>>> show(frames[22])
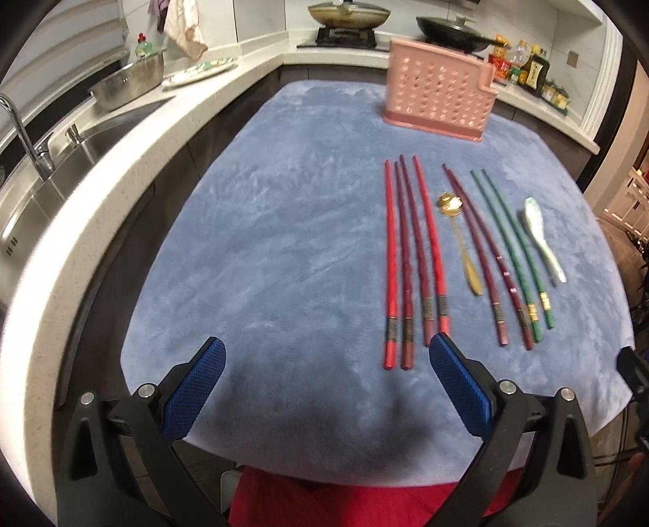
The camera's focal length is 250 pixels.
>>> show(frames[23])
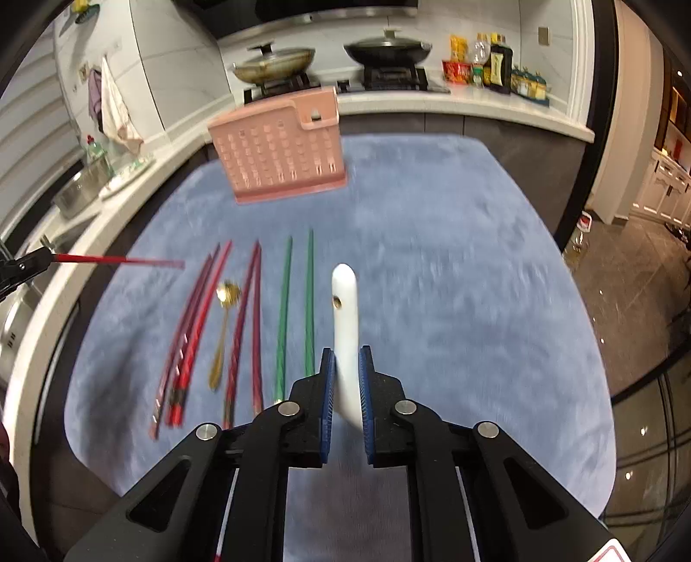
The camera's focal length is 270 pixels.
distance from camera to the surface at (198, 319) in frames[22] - 185 mm
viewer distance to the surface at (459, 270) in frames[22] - 207 mm
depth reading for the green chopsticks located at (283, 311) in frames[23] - 256 mm
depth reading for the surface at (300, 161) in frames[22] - 292 mm
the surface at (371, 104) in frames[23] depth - 597 mm
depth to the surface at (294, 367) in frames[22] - 166 mm
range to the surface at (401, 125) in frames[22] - 348 mm
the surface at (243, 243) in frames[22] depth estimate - 225 mm
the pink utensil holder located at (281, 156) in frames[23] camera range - 336 mm
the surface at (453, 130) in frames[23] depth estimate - 641 mm
